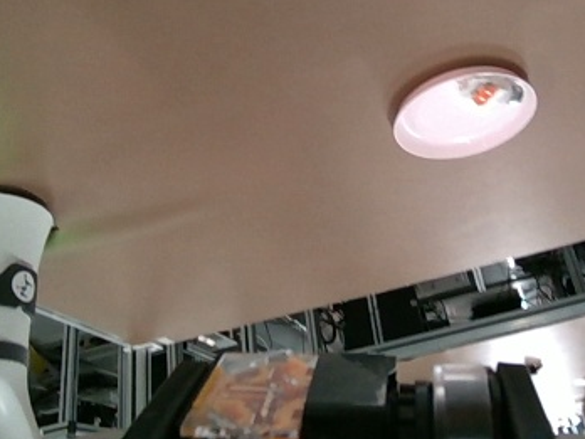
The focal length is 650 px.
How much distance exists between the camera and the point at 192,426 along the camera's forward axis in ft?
0.45

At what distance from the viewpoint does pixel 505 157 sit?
929 millimetres

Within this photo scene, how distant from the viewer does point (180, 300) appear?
129.3 centimetres

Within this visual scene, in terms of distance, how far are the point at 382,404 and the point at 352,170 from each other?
79.1 centimetres

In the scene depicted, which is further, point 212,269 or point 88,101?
point 212,269

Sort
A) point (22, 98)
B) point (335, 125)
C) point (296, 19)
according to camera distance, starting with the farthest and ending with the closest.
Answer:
point (335, 125) > point (22, 98) > point (296, 19)

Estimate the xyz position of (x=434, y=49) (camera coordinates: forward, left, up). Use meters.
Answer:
(0.692, -0.156, 0.187)

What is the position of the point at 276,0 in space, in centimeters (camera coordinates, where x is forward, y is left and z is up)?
(61.0, 1.5, 20.6)

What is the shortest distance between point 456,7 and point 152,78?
324mm

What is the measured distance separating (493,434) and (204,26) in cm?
56.8

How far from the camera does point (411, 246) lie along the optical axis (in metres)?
1.20

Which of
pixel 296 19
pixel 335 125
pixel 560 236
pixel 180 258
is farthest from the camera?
pixel 560 236

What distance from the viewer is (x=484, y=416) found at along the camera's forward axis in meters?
0.13

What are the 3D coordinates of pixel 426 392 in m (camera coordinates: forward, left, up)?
(0.140, -0.029, -0.037)

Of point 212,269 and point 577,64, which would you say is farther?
point 212,269

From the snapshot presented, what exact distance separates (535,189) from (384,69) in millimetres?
458

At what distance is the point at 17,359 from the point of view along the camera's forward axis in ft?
2.69

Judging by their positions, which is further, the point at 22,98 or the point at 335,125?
the point at 335,125

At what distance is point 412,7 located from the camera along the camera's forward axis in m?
0.63

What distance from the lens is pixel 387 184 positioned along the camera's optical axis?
37.99 inches

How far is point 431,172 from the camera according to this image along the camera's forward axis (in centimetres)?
94.7

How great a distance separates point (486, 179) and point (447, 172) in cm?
8.1

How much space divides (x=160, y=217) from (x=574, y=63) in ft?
1.99
